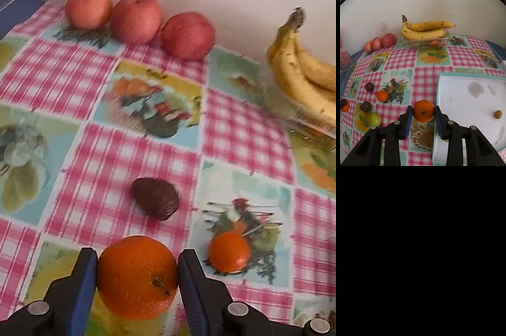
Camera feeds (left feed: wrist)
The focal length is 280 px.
I'm about to grab the dark avocado at 155,198. How wide is it (centimeters)? Use a full sentence. To grasp the dark avocado at 155,198, the gripper must open about 4.3 centimetres.
